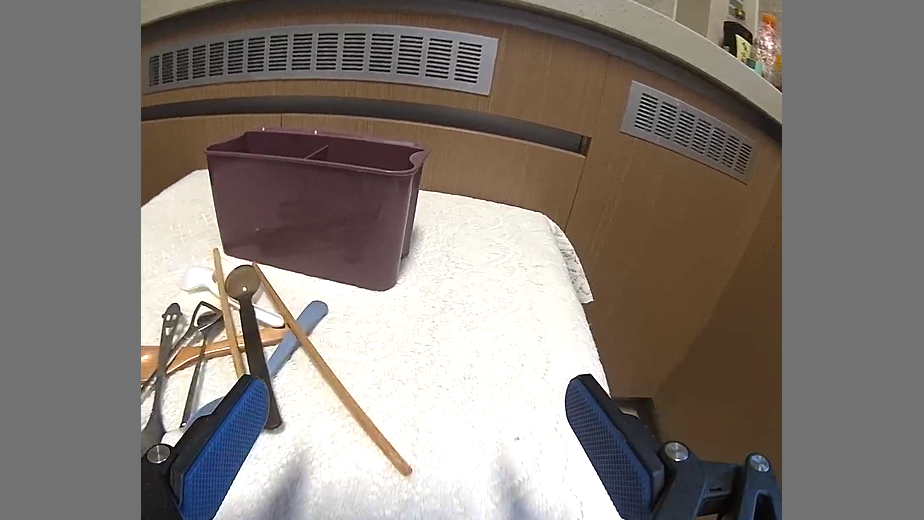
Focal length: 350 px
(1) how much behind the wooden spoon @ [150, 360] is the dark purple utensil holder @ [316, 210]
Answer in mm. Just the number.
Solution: 94
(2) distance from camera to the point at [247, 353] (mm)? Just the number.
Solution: 192
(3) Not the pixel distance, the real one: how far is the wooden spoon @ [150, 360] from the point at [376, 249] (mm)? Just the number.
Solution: 192
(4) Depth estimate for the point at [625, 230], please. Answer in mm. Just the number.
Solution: 526
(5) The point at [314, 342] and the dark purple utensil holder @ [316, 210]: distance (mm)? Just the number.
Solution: 100
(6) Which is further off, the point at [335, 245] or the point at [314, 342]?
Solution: point at [335, 245]
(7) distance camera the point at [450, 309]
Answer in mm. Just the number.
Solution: 285
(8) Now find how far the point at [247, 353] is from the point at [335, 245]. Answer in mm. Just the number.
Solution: 112
